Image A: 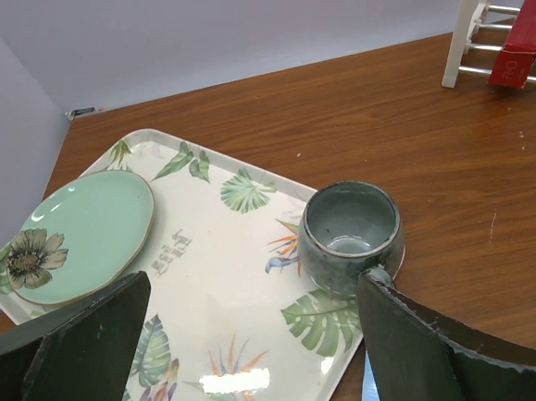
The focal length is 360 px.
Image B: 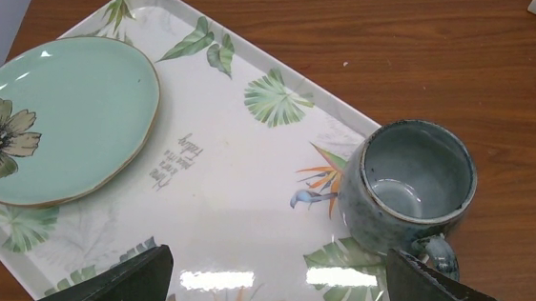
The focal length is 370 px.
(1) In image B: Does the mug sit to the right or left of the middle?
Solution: right
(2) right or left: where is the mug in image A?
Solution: right
